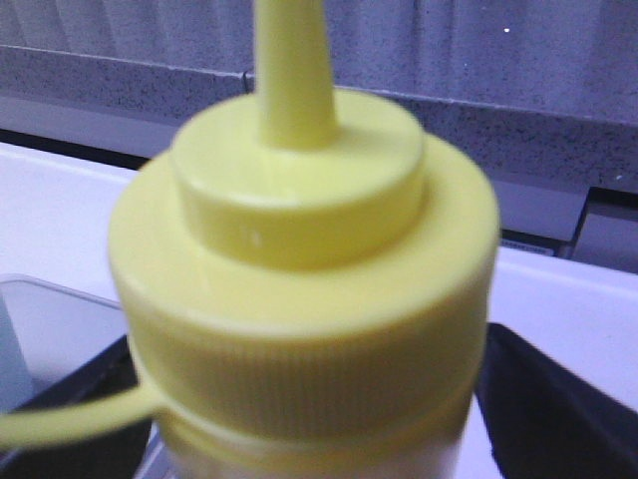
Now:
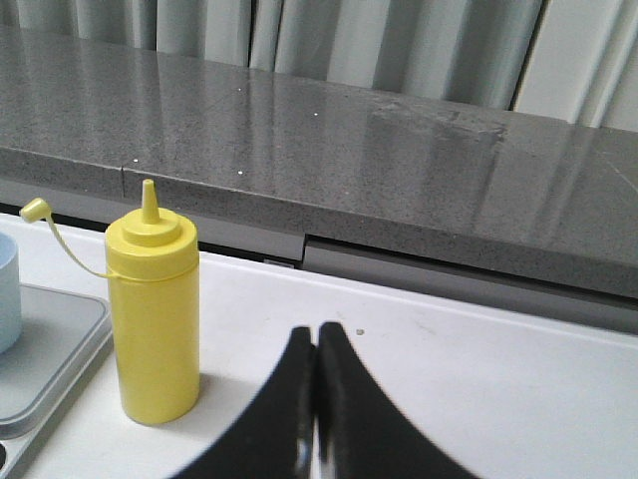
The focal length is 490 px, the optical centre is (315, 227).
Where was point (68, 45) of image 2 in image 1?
out of view
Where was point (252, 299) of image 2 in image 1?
hidden
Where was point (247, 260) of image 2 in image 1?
hidden
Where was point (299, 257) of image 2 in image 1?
[568, 236]
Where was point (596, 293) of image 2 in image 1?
out of view
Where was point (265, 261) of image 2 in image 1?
hidden
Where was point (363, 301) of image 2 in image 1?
out of view
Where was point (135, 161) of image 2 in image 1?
hidden
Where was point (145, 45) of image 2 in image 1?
out of view
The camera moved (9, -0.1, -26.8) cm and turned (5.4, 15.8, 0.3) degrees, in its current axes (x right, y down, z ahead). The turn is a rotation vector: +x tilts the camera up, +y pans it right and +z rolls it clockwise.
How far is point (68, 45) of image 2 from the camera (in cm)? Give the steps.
Same point in image 1: out of view, so can't triangulate
Depth: about 105.9 cm
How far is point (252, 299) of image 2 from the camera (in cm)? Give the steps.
Same point in image 1: hidden, so can't triangulate
Depth: about 54.5 cm
